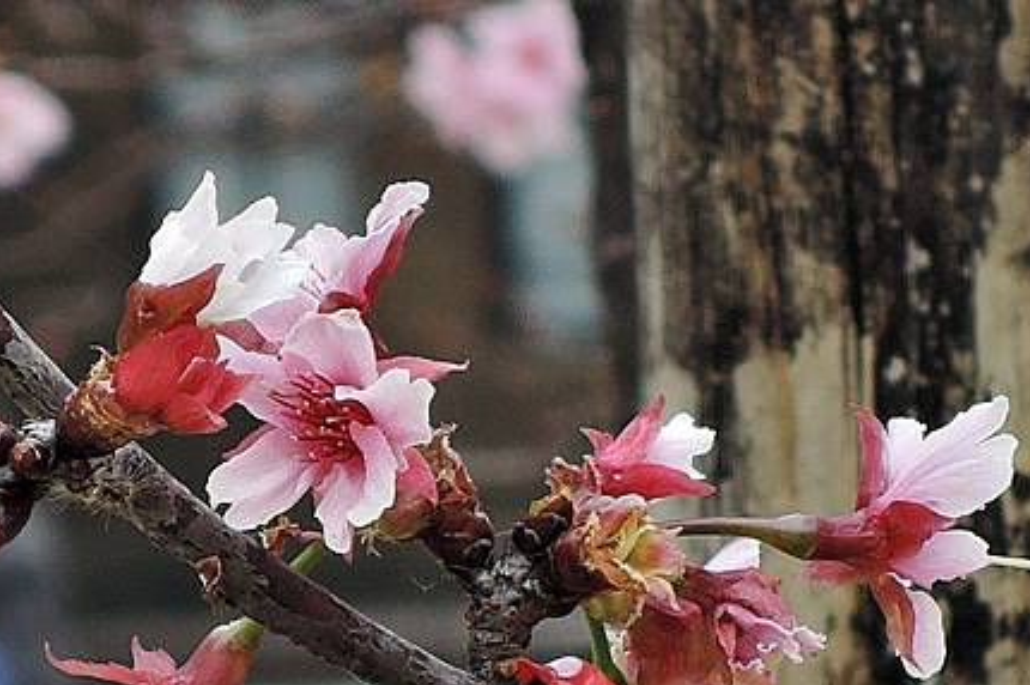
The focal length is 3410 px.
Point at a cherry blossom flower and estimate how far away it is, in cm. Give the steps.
Position in the image: (918, 520)
Opposite edges: (892, 645), (980, 403)
Size in the image = √((980 − 892)² + (645 − 403)²) = 258 px
Real size ≈ 3.0 cm
Depth = focal length × real size / size in the image = 3410 × 3.0 / 258 = 39.7 cm
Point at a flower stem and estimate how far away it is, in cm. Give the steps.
Position in the image: (760, 530)
Opposite edges: (662, 523), (815, 537)
Size in the image = √((815 − 662)² + (537 − 523)²) = 154 px
Real size ≈ 1.8 cm
Depth = focal length × real size / size in the image = 3410 × 1.8 / 154 = 39.9 cm
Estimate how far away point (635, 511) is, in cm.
38.4
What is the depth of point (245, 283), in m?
0.375
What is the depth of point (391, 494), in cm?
37.5
